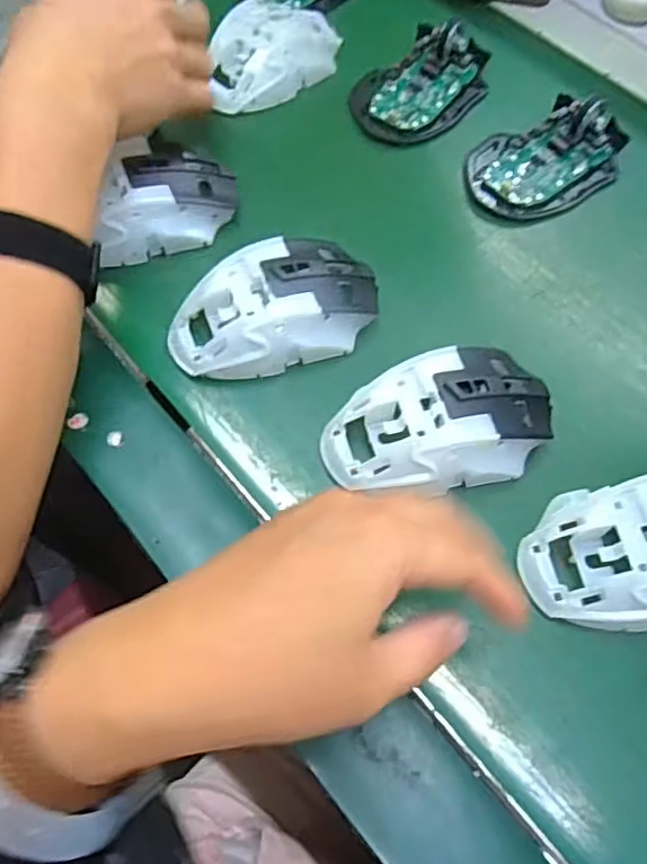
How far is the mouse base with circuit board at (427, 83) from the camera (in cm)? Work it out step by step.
Edges: (369, 138), (474, 40)
Actual size: about 9.8 cm
Apparent size = sqrt((474 - 369)^2 + (138 - 40)^2) = 144 px
Focal length: about 660 px
Depth = focal length * actual size / apparent size = 660 * 9.8 / 144 = 44.9 cm
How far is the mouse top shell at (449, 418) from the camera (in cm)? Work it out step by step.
Edges: (320, 437), (551, 404)
Actual size: about 11.3 cm
Apparent size = sqrt((551 - 320)^2 + (437 - 404)^2) = 233 px
Depth = focal length * actual size / apparent size = 660 * 11.3 / 233 = 32.0 cm
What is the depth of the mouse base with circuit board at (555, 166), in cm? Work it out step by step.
Edges: (473, 203), (616, 118)
Actual size: about 10.6 cm
Apparent size = sqrt((616 - 473)^2 + (203 - 118)^2) = 166 px
Depth = focal length * actual size / apparent size = 660 * 10.6 / 166 = 42.1 cm
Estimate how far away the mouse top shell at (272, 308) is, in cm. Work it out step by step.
Edges: (167, 337), (375, 278)
Actual size: about 11.6 cm
Apparent size = sqrt((375 - 167)^2 + (337 - 278)^2) = 216 px
Depth = focal length * actual size / apparent size = 660 * 11.6 / 216 = 35.4 cm
